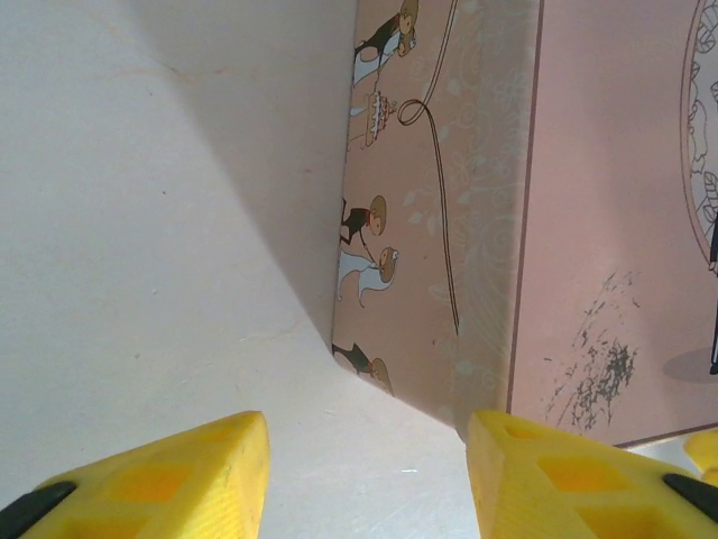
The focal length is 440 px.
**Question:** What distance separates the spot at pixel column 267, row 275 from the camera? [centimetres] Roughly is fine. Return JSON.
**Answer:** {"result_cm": 15}

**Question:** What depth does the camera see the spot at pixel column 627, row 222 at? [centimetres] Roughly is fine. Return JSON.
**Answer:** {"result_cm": 11}

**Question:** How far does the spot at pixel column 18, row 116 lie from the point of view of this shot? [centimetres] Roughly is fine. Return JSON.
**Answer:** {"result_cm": 12}

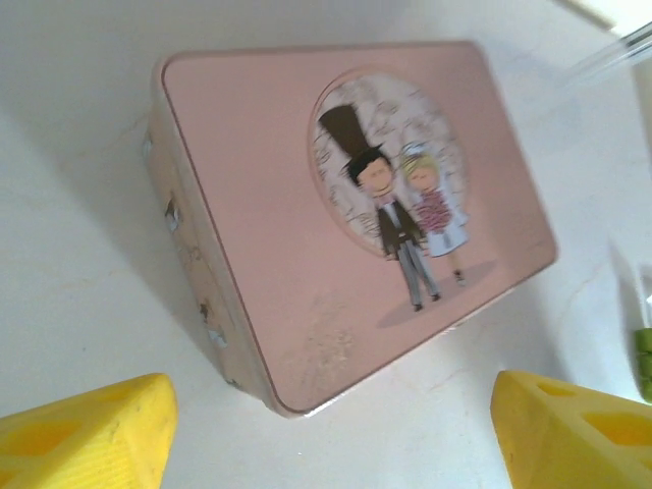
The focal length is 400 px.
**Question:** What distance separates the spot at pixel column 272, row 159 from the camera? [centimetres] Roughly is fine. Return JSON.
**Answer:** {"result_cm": 20}

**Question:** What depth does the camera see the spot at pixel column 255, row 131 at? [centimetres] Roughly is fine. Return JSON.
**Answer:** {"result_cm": 19}

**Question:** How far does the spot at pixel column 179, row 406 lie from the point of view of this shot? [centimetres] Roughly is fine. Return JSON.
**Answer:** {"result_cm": 23}

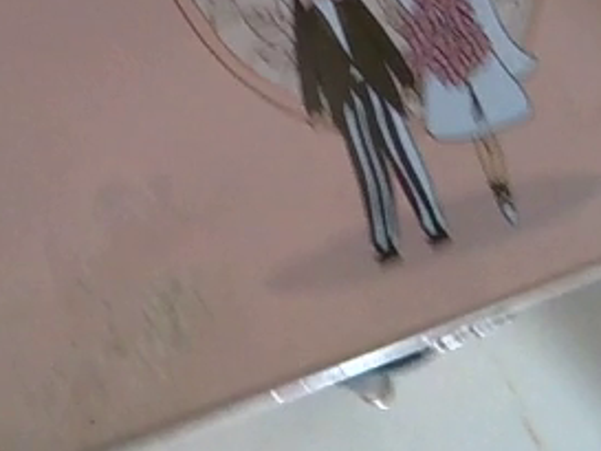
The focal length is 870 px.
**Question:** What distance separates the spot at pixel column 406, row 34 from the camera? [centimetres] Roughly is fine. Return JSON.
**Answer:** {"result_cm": 21}

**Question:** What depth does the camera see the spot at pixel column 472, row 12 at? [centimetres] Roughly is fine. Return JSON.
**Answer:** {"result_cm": 23}

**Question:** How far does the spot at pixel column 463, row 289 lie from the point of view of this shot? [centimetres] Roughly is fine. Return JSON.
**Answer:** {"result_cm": 21}

